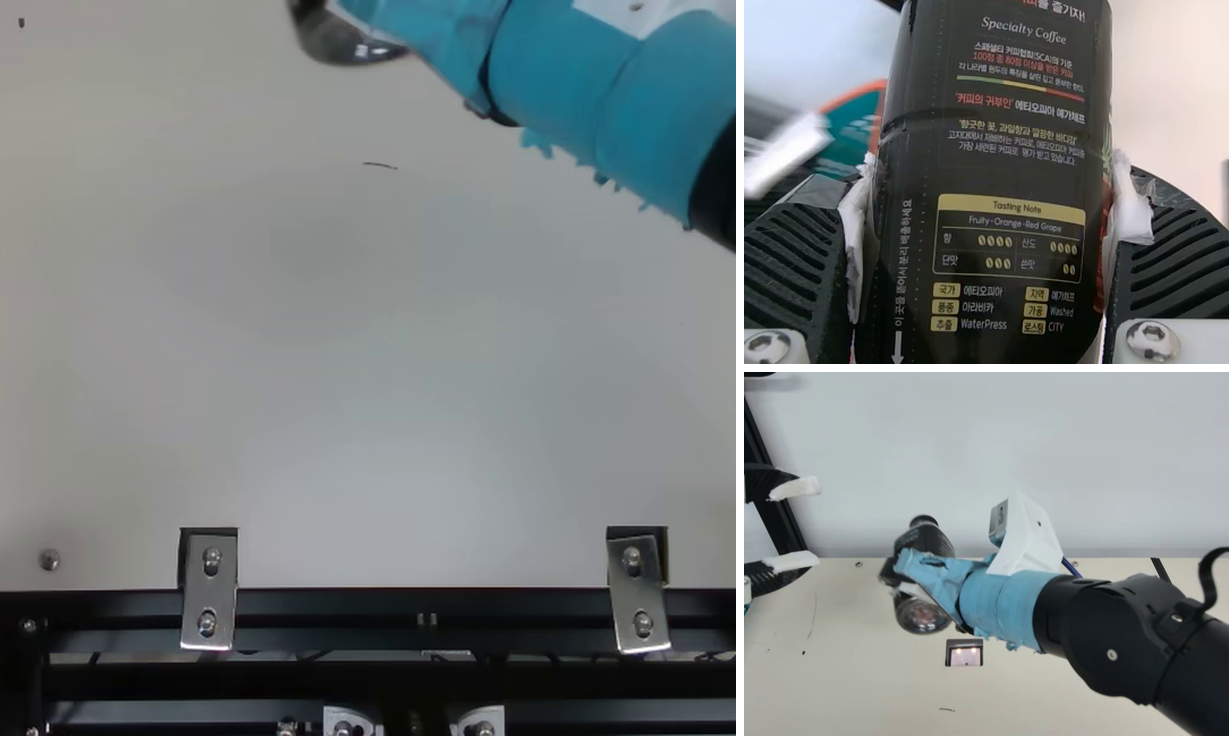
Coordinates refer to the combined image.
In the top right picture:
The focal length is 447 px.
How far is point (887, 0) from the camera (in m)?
0.529
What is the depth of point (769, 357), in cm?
6.0
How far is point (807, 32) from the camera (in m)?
0.701
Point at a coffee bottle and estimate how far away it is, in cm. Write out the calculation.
Location: (994, 159)
Edges: (879, 149), (1110, 170)
Apparent span = sqrt((1110 - 879)^2 + (170 - 149)^2) = 232 px
Actual span: about 5.2 cm
Distance from the camera = focal length * actual span / apparent span = 447 * 5.2 / 232 = 10.0 cm
